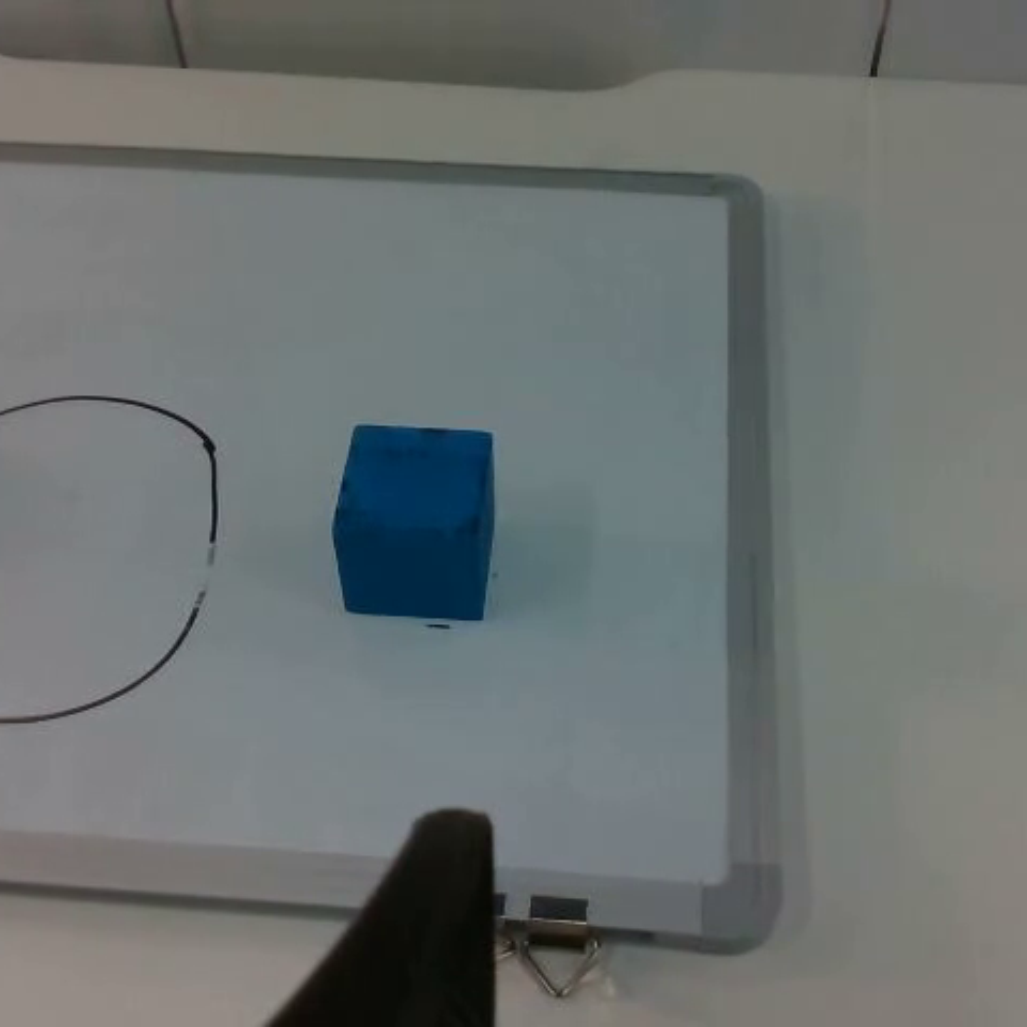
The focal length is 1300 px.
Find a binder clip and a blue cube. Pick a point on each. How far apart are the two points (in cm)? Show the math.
Binder clip: at (557, 944), depth ≈ 39.4 cm
Blue cube: at (418, 520), depth ≈ 43.1 cm
Gap in the image plane ≈ 13.7 cm
Depth gap = 43.1 - 39.4 = 3.7 cm
Straight-line distance = √(gap in the image plane² + depth gap²) = √(13.7² + 3.7²) = 14.2 cm
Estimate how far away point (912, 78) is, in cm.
72.9
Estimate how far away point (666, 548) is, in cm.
48.7
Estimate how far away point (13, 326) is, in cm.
57.3
